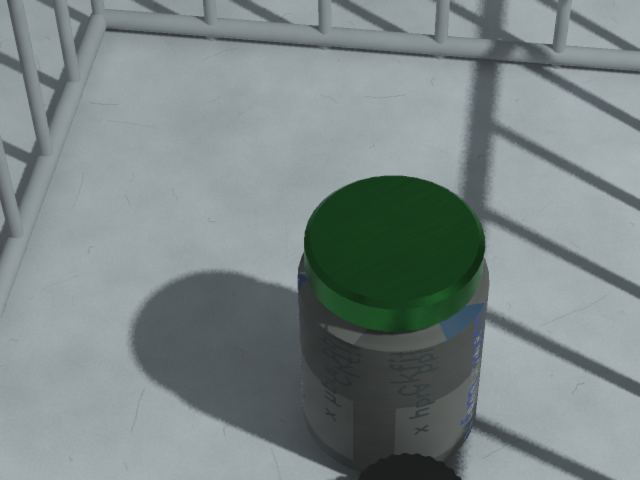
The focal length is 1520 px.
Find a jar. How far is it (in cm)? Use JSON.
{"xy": [391, 320], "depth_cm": 47.7}
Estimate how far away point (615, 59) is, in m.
0.68
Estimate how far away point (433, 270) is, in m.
0.48
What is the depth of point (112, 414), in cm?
56.5
